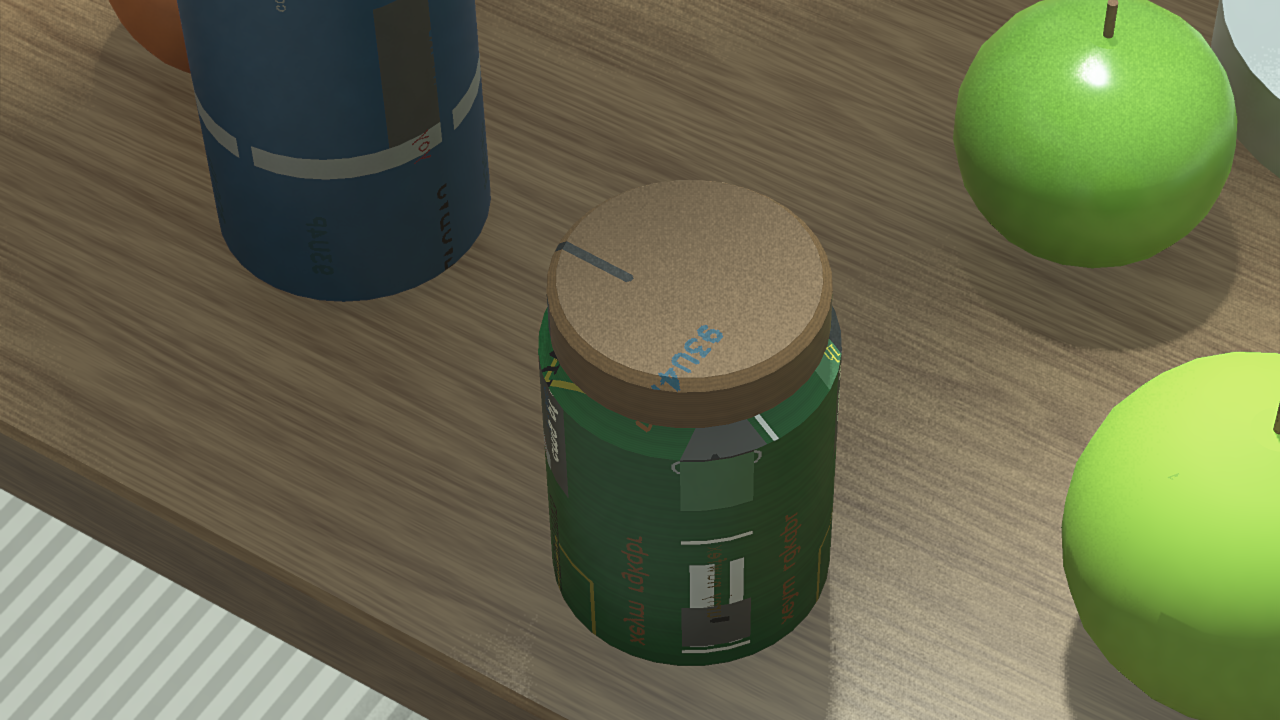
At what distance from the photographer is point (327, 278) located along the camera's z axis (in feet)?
2.221

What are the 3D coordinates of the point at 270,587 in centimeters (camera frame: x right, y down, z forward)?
(-8.4, 5.2, 64.4)

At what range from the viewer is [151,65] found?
0.747m

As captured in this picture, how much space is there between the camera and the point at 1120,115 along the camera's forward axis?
64.8 cm

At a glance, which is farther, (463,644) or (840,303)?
(840,303)

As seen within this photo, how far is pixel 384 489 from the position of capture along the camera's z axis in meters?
0.653

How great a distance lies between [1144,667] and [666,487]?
105mm

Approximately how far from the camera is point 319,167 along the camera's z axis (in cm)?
64.8

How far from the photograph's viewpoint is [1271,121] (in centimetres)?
70.4

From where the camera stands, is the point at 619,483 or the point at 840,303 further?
the point at 840,303

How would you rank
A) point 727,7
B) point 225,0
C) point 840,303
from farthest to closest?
point 727,7 → point 840,303 → point 225,0

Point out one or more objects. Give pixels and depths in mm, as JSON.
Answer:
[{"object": "jar", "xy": [690, 420], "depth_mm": 552}]

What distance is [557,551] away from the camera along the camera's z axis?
2.018ft

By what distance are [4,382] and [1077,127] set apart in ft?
0.856

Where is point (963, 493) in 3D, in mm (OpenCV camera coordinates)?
(74, 31, 649)

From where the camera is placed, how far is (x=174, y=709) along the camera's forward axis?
163.7cm

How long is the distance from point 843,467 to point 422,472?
0.321 ft

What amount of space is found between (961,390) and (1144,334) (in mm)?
48
